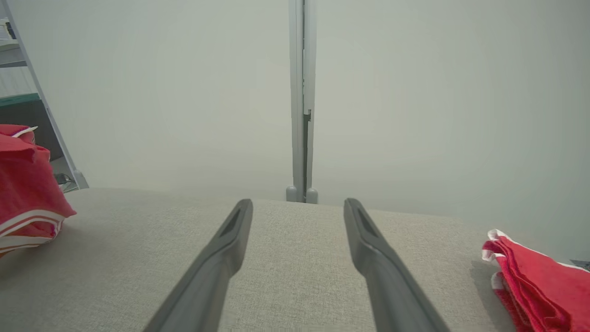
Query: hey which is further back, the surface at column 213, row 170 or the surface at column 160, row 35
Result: The surface at column 213, row 170
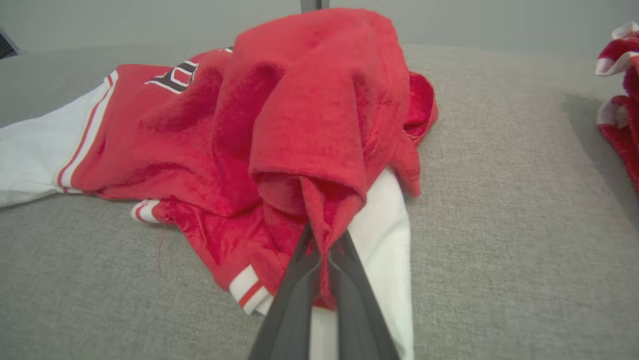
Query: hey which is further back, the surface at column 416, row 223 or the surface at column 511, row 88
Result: The surface at column 511, row 88
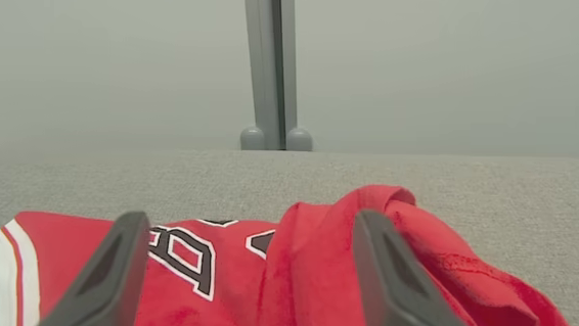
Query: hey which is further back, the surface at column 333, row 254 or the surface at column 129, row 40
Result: The surface at column 129, row 40
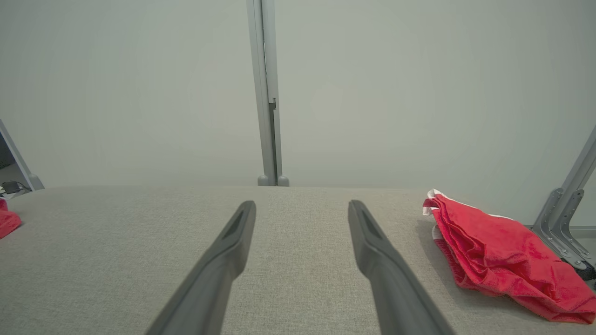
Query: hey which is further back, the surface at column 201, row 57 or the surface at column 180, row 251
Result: The surface at column 201, row 57
